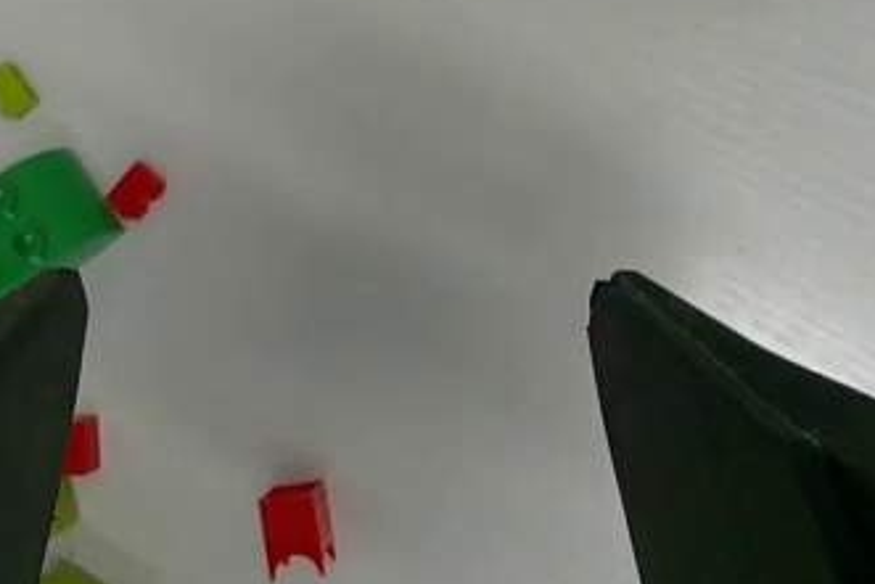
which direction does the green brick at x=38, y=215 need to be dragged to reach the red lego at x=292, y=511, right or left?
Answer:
right
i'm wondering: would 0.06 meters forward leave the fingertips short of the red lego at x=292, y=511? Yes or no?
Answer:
no
